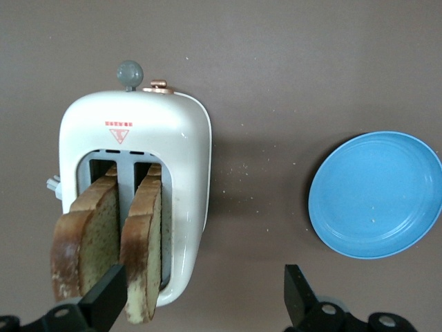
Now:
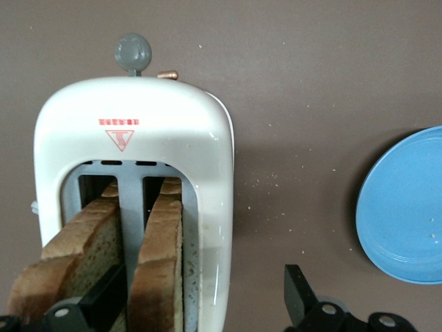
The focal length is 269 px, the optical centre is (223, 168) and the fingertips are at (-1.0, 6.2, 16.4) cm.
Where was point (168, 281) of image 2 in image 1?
[146, 226]
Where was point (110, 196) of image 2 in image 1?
[111, 175]
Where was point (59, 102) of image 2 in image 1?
[78, 108]
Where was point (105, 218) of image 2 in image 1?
[109, 189]
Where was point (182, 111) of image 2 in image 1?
[162, 118]
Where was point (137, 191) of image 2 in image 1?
[130, 172]
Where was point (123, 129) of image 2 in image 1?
[121, 129]
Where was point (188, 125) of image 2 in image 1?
[166, 127]
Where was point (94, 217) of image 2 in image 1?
[102, 188]
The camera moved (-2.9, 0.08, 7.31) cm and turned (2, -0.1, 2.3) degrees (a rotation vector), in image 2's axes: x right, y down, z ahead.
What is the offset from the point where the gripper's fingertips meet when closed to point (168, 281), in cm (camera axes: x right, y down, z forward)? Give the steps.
Match in image 1: (146, 226)
Lens distortion: small
Without the rotation = (146, 226) rotated by (-2, 0.1, -2.3) degrees = (148, 239)
Shift in y = 239 − 281 = -42 px
Pixels from centre = 239 − 168 = 71 px
Depth = (focal length × move down − pixels from centre × move ahead) ÷ shift = (269 × 0.08 − 71 × 7.31) ÷ (-42) = (21.52 − 519.01) ÷ (-42) = -497.49 ÷ (-42) = 11.8 cm
Right of the camera = (x − centre x) × depth ÷ focal length = (168 − 223) × 11.8 ÷ 269 = -2.4 cm
Down from the camera = (y − centre y) × depth ÷ focal length = (281 − 168) × 11.8 ÷ 269 = 5.0 cm
Offset = (right, down, depth) − fingertips = (-2.4, 5.0, 11.8) − (-1.0, 6.2, 16.4) = (-1.4, -1.2, -4.6) cm
Between the fingers? maybe
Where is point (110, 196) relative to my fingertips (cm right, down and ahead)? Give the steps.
Match in image 1: (111, 175)
Lens distortion: small
Without the rotation = (111, 175) rotated by (-2, 0.1, -2.3) degrees = (112, 189)
Shift in y = 189 − 196 = -7 px, too small to triangulate
Depth ≈ 18.6 cm
Right of the camera = (x − centre x) × depth ÷ focal length = (110 − 223) × 18.6 ÷ 269 = -7.8 cm
Down from the camera = (y − centre y) × depth ÷ focal length = (196 − 168) × 18.6 ÷ 269 = 1.9 cm
Offset = (right, down, depth) − fingertips = (-7.8, 1.9, 18.6) − (-1.0, 6.2, 16.4) = (-6.8, -4.3, 2.2) cm
Between the fingers? no
